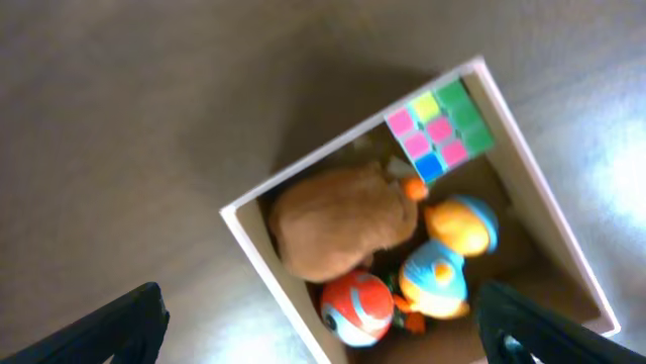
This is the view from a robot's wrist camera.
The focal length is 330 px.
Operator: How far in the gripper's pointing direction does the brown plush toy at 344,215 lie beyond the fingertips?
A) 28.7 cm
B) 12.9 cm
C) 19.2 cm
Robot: B)
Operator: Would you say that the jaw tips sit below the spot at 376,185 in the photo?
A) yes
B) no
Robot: A)
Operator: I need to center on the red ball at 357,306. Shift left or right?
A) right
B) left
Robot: A)
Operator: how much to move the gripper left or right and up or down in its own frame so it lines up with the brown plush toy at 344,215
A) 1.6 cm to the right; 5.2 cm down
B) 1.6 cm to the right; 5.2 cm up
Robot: A)
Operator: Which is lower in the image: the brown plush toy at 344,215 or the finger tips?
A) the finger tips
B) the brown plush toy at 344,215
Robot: A)
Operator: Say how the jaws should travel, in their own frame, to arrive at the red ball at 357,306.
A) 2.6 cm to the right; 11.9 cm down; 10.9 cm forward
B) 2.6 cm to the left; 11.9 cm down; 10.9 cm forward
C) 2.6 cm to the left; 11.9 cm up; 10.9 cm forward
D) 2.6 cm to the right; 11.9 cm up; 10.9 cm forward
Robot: A)
